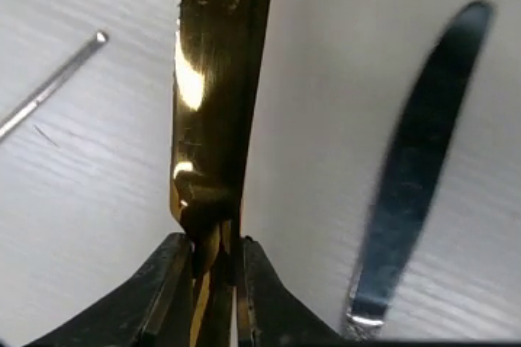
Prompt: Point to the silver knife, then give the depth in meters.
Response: (x=418, y=160), 0.191 meters

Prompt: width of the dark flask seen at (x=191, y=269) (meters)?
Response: I can't spot any dark flask.

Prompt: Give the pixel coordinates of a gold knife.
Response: (x=222, y=51)

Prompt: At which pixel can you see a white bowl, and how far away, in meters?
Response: This photo doesn't show any white bowl.

